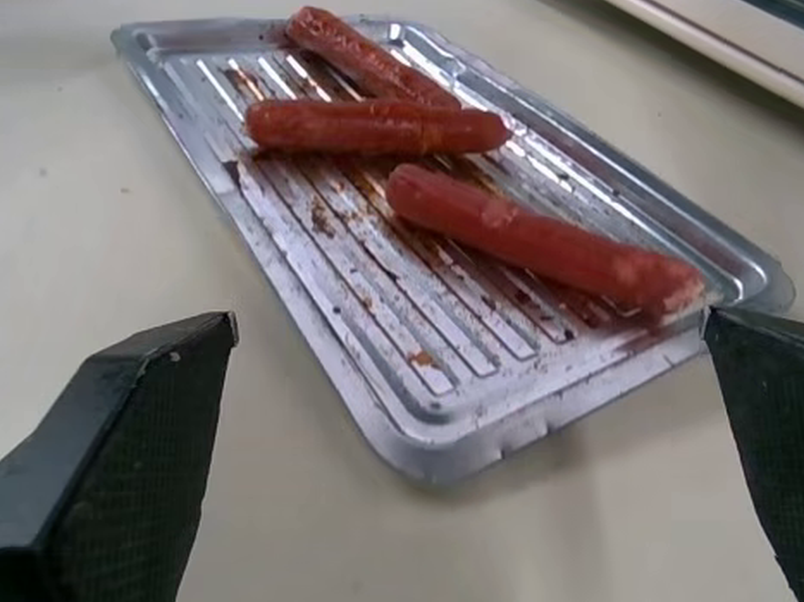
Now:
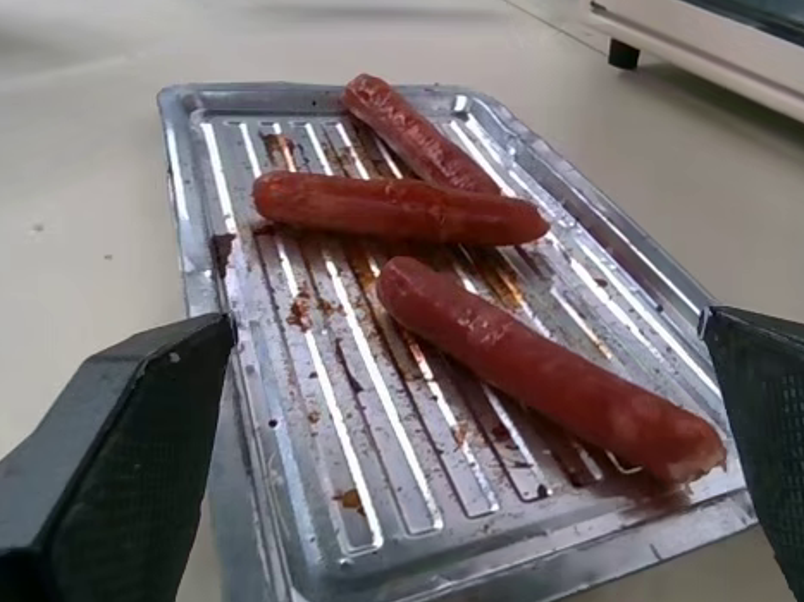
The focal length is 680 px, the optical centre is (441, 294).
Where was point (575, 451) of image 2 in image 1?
[584, 303]
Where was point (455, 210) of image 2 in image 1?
[433, 124]
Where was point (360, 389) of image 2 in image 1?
[397, 277]
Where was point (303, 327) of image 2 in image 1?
[329, 234]
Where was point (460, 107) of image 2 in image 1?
[395, 35]
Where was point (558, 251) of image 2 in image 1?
[520, 155]
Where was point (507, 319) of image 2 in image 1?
[512, 205]
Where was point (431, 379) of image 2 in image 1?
[452, 263]
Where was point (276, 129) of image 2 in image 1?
[232, 65]
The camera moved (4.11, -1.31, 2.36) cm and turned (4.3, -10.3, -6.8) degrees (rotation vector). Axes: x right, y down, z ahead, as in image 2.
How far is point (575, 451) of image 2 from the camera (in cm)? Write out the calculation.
In image 1: (584, 303)
Lens distortion: small
Without the rotation = (584, 303) rotated by (-4.3, 10.3, 6.8) degrees = (714, 382)
Disparity in x = 714 - 575 = 139 px
Pixels from centre = 714 - 441 = 273 px
Depth = (focal length * move right - pixels from centre * move ahead) / disparity = (680 * 4.11 - 273 * 2.36) / 139 = (2794.8 - 644.28) / 139 = 2150.52 / 139 = 15.5 cm
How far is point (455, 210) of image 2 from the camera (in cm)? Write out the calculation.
In image 1: (433, 124)
Lens distortion: small
Without the rotation = (433, 124) rotated by (-4.3, 10.3, 6.8) degrees = (573, 183)
Disparity in x = 573 - 455 = 118 px
Pixels from centre = 573 - 441 = 132 px
Depth = (focal length * move right - pixels from centre * move ahead) / disparity = (680 * 4.11 - 132 * 2.36) / 118 = (2794.8 - 311.52) / 118 = 2483.28 / 118 = 21.0 cm
